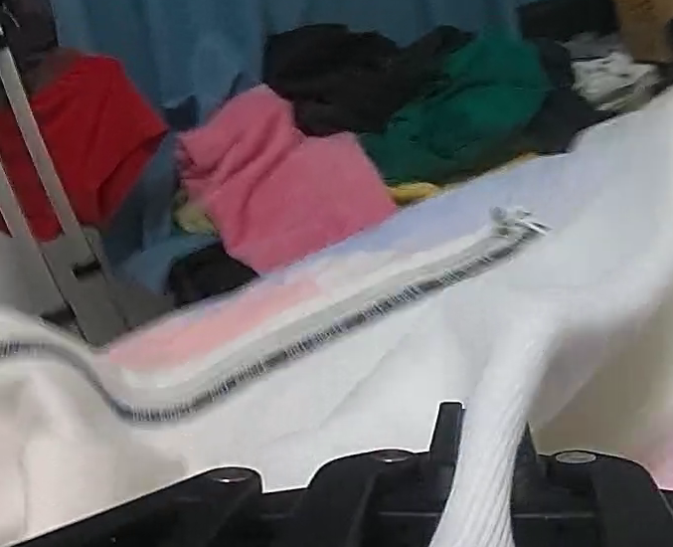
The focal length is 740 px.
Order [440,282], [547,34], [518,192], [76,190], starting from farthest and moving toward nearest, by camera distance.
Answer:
1. [547,34]
2. [76,190]
3. [518,192]
4. [440,282]

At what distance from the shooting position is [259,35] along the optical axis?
1603 millimetres

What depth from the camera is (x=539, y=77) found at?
3.993 ft

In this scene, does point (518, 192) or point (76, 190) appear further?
point (76, 190)

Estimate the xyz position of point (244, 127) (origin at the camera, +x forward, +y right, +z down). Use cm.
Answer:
(142.1, -18.2, -27.6)

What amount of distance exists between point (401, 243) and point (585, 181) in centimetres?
14.9

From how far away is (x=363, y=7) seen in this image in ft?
5.51

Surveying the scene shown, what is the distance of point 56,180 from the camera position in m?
1.24

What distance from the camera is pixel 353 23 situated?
5.522 ft

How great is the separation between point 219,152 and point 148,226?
0.685 feet

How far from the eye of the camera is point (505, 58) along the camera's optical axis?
4.118 feet

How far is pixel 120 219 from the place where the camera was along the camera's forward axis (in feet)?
4.69

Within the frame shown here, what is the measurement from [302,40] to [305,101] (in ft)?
0.65

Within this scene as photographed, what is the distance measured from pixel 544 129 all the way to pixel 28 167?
898 millimetres

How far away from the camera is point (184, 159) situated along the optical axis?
141.6cm

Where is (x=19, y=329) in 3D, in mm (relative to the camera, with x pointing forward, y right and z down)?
(380, -173, 31)

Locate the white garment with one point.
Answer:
[377, 380]

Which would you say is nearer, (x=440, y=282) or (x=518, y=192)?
(x=440, y=282)
